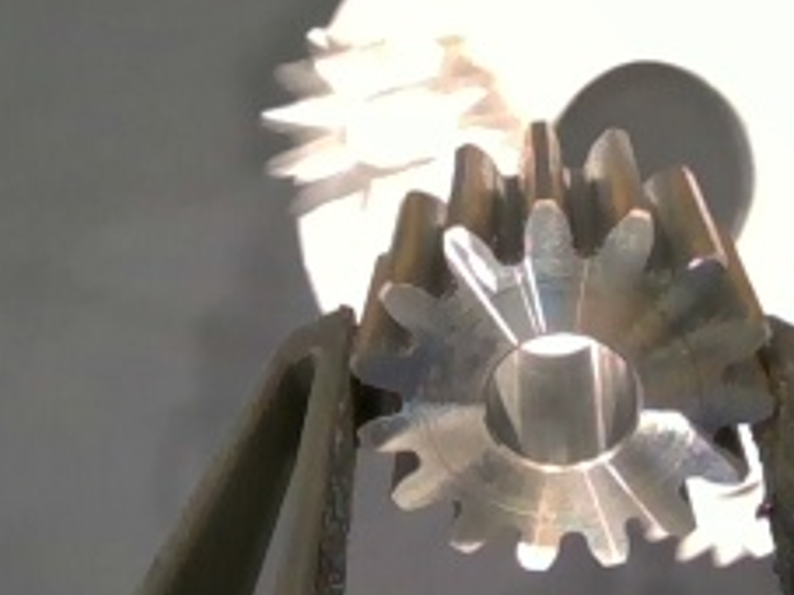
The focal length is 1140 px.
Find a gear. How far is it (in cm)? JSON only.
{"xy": [564, 334], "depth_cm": 10.7}
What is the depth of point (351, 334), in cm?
11.8
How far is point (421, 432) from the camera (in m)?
0.113
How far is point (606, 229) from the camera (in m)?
0.113
